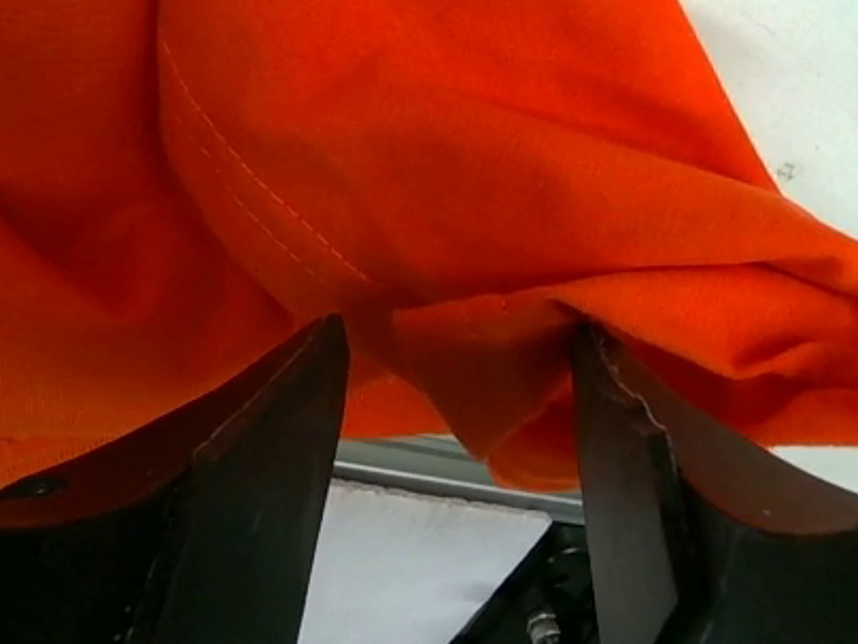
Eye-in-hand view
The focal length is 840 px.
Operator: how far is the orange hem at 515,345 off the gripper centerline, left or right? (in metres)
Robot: right 0.010
